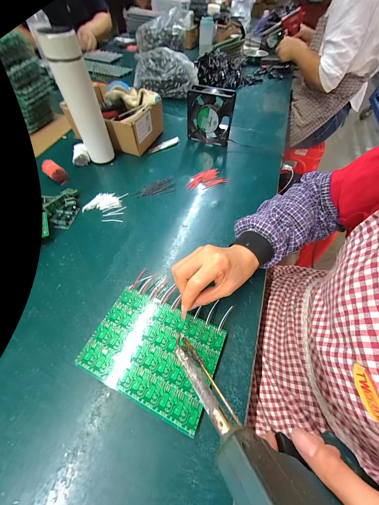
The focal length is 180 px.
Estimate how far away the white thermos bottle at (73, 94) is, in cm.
39.4
